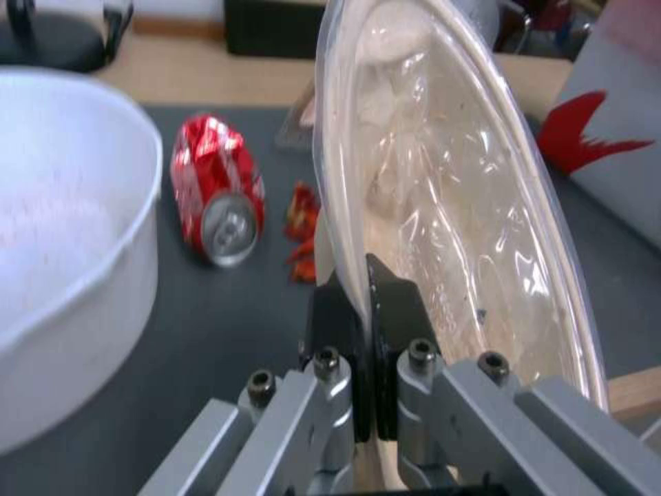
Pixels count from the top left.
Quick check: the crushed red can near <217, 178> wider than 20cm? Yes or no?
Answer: no
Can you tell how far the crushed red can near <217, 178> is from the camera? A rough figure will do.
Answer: That's 33cm.
